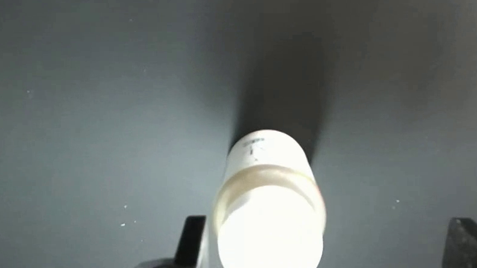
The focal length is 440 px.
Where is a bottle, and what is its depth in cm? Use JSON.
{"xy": [271, 239], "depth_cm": 17.0}
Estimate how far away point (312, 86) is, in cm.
25.8
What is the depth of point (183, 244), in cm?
13.5
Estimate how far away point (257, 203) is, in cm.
17.1
